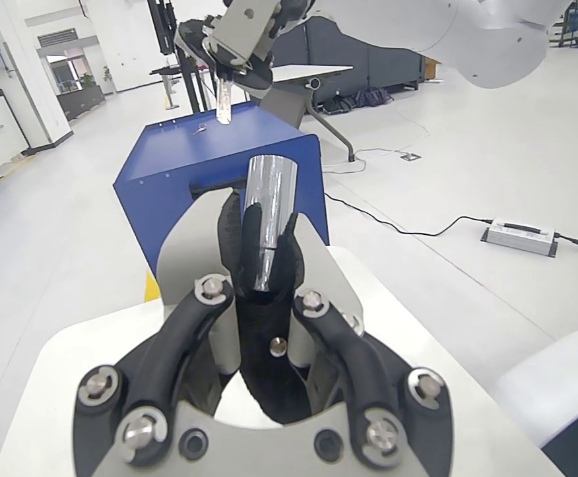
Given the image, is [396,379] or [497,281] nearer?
[396,379]

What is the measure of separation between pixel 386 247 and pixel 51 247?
2.25 meters

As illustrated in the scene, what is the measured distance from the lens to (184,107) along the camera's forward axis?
617.8 cm

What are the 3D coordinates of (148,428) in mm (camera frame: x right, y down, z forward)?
(-27, 37, 59)

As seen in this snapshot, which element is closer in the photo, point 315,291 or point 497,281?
point 315,291

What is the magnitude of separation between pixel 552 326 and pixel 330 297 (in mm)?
1414

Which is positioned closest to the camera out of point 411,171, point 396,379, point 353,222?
point 396,379

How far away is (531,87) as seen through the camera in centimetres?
361.2

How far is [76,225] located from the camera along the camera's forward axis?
2.33 metres

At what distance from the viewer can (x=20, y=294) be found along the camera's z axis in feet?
5.54

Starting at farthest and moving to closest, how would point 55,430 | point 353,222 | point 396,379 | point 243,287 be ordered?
point 353,222, point 55,430, point 243,287, point 396,379

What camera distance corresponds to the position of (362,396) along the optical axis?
70 mm

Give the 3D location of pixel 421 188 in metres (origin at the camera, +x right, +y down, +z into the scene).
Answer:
(0.876, -0.331, 2.122)

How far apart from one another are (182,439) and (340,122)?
387.9 centimetres

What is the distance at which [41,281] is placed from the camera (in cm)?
177.0

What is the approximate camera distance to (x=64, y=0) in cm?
527.1

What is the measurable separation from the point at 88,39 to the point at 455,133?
6.98 m

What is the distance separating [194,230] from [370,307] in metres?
0.45

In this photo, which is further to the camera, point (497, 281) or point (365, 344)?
point (497, 281)

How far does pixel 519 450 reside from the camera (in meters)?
0.32

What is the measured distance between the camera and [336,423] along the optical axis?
2.59 inches

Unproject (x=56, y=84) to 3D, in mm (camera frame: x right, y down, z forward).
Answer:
(-4723, -3123, 5773)

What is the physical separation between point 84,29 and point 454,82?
6.80 metres
